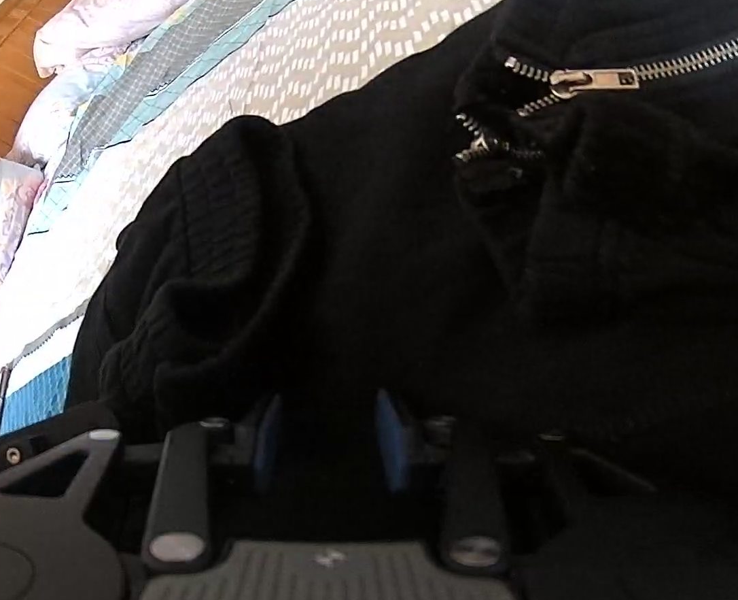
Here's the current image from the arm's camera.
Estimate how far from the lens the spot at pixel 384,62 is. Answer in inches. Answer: 11.2 in
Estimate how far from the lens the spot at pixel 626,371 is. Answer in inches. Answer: 4.5 in
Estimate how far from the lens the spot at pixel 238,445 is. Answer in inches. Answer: 3.6 in
